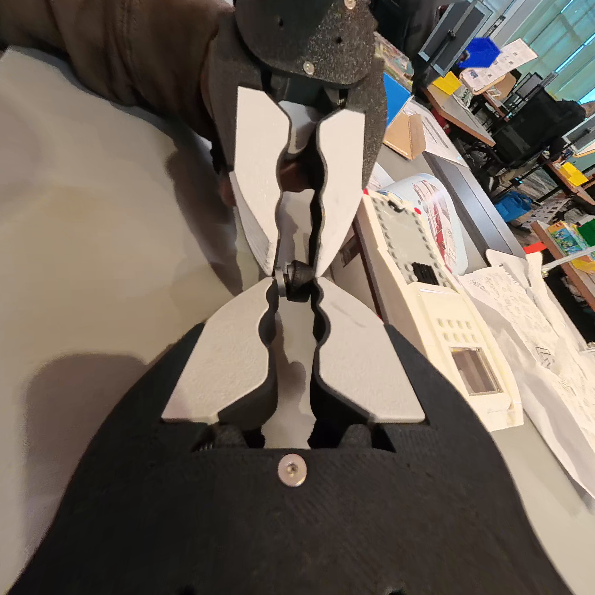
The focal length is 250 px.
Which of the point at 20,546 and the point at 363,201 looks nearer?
the point at 20,546

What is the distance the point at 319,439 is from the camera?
0.16 metres

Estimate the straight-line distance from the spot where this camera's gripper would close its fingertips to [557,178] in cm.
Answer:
464.9

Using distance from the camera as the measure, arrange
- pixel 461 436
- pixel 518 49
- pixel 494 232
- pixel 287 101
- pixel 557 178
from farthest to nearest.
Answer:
pixel 557 178 > pixel 518 49 > pixel 494 232 > pixel 287 101 > pixel 461 436

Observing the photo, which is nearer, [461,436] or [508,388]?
[461,436]

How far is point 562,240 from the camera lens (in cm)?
127.7

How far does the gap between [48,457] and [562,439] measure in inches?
15.73

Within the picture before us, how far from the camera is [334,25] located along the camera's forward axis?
12.7 cm

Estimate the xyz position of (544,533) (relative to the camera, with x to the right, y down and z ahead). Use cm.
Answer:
(19.7, 18.8, 20.0)

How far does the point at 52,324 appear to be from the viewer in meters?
0.13

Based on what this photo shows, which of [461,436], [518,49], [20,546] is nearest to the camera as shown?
[461,436]

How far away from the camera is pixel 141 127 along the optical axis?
0.703ft

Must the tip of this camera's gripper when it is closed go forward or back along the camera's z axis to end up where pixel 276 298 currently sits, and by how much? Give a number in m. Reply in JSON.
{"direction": "back", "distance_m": 0.020}

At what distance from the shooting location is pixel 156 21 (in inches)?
6.66

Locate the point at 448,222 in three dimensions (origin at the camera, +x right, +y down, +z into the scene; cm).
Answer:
(19.5, -9.7, 32.1)

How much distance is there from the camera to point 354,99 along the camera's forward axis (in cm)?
13.6

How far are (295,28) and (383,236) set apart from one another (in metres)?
0.12

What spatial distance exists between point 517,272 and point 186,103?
1.734ft

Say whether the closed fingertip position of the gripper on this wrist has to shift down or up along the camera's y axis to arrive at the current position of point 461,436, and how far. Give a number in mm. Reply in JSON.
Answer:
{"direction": "down", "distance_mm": 42}

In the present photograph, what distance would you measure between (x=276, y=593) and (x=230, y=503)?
14mm

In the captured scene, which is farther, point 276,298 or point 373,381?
point 276,298

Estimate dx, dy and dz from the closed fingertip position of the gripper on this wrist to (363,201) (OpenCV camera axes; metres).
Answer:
(0.047, -0.058, 0.030)

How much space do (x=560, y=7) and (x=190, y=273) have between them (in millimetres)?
8274

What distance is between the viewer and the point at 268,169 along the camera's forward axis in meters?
0.13

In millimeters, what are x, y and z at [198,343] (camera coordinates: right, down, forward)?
(-34, 16, 86)

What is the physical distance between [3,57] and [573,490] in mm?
607

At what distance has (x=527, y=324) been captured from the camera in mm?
332
